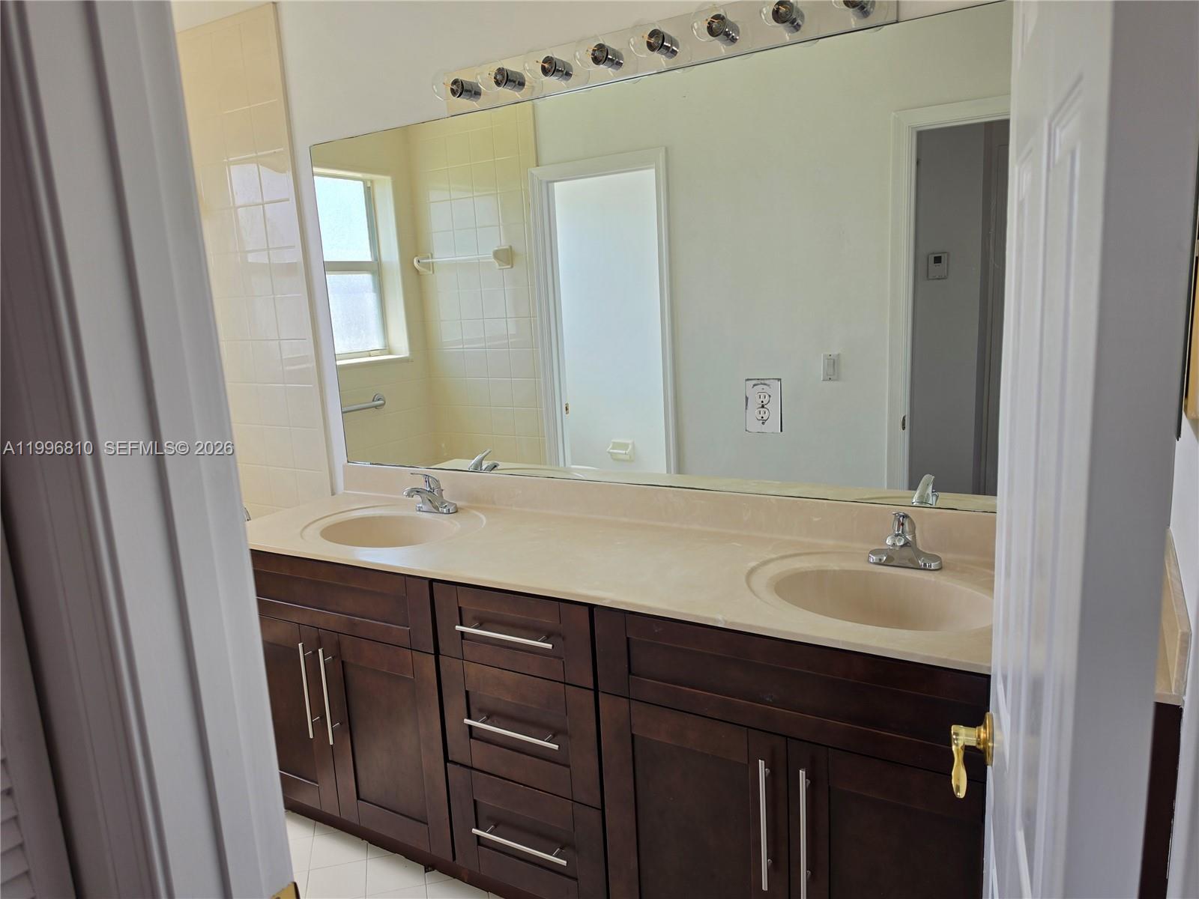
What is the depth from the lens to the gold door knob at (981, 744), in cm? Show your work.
Edges: (962, 725), (962, 799)
Real span across the view ≈ 8.6 cm
Span in the image = 799 − 725 = 74 px
Focal length ≈ 800 px
Depth = focal length × real span ÷ span in the image = 800 × 8.6 ÷ 74 = 93.0 cm
